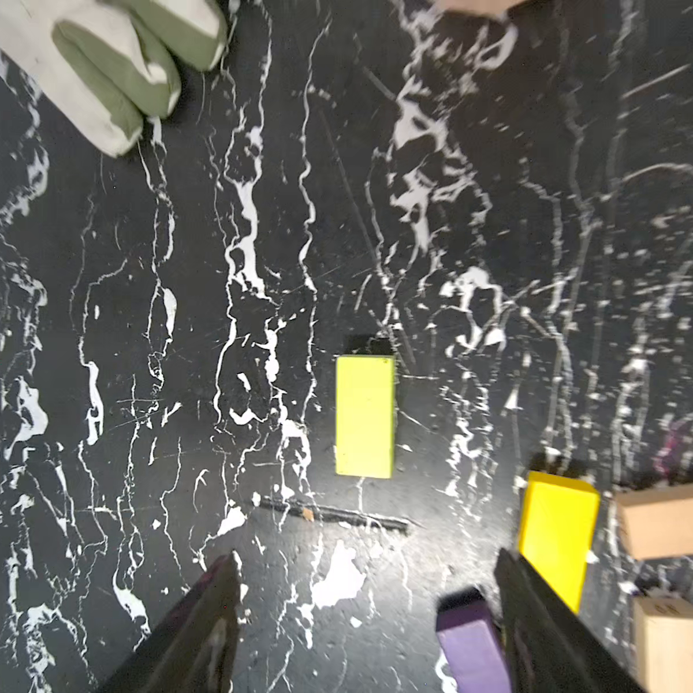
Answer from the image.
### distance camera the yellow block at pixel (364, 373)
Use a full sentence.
Seen from the camera, the yellow block at pixel (364, 373) lies at a depth of 20.1 centimeters.

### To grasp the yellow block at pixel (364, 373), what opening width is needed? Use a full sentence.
The span of the yellow block at pixel (364, 373) from edge to edge is 3.1 centimeters.

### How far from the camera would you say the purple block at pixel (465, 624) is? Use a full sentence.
The scene depth at the purple block at pixel (465, 624) is 20.3 centimeters.

